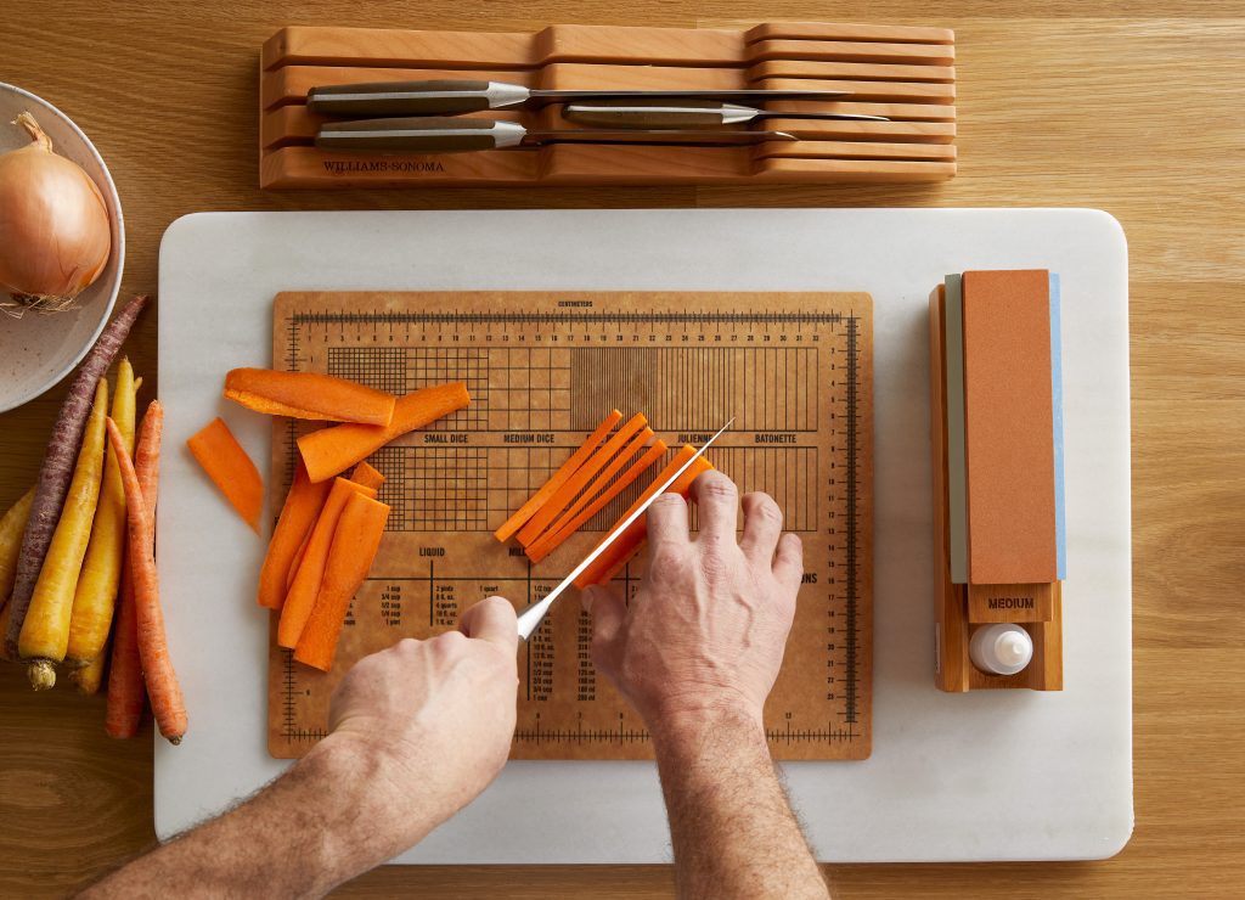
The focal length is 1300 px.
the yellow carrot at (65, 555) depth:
31.6 inches.
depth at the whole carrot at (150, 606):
31.7 inches.
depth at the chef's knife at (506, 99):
31.5 inches.
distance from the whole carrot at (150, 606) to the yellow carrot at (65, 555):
2.4 inches.
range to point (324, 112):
31.8 inches.
